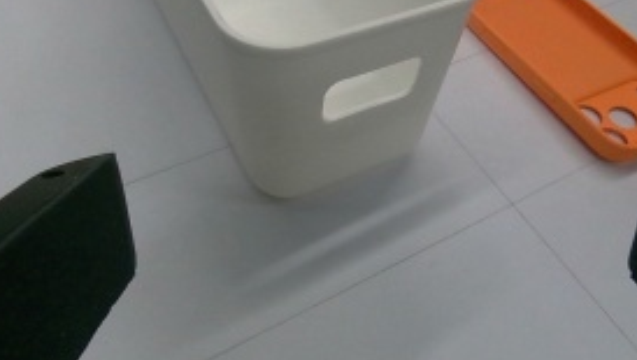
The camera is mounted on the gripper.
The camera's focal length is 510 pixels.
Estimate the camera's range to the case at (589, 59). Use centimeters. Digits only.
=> 29.3
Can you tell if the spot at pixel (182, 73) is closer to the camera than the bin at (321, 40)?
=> no
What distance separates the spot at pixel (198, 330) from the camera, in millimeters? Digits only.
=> 197
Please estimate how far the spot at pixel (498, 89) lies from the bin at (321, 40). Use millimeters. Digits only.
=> 158
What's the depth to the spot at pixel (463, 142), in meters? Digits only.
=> 0.256
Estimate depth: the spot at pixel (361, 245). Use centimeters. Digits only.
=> 22.1
